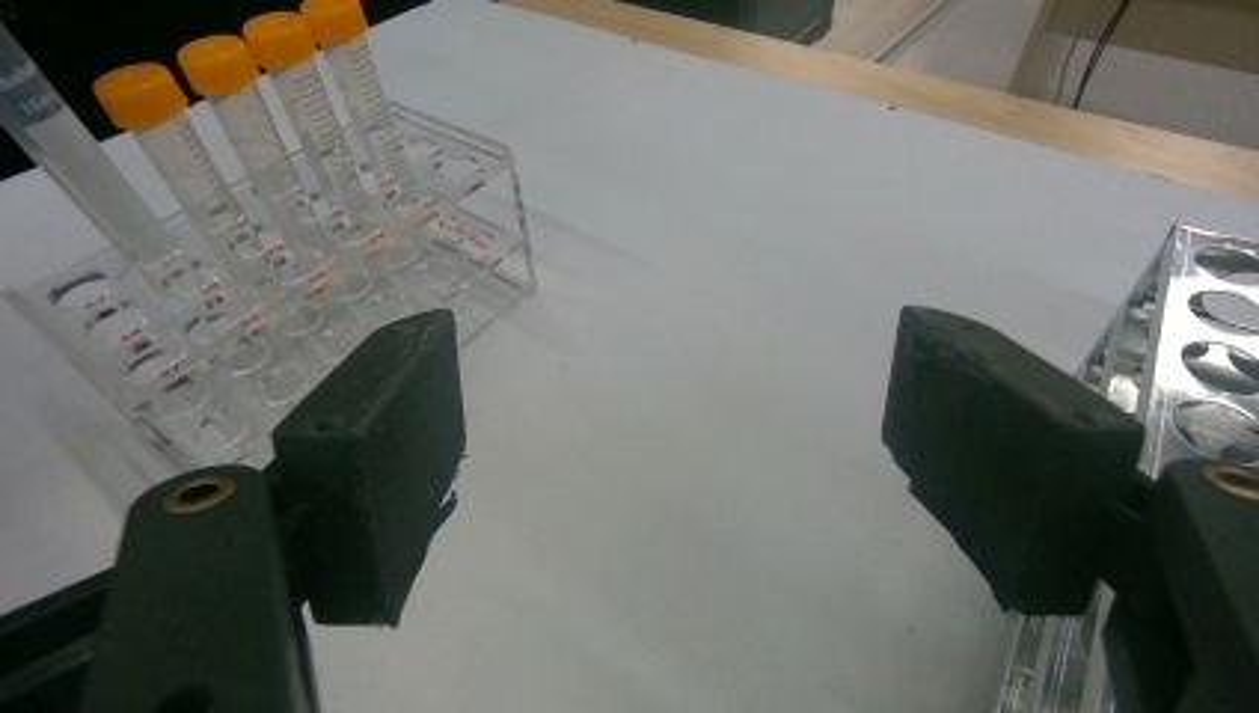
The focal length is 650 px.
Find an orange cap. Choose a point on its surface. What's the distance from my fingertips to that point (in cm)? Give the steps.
Where the fingertips would meet: at (679, 394), depth ~ 11.2 cm
Orange cap: at (138, 90), depth ~ 18.9 cm
Ahead = object depth - fingertip depth = 18.9 - 11.2 = 7.7 cm
Right of the fingertips ~ -15.3 cm
Down from the fingertips ~ -8.5 cm
Straight-line distance = sqrt(ahead**2 + right**2 + down**2) = sqrt(7.7**2 + (-15.3)**2 + (-8.5)**2) = 19.1 cm
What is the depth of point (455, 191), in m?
0.237
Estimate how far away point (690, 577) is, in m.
0.208
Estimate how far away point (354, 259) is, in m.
0.215
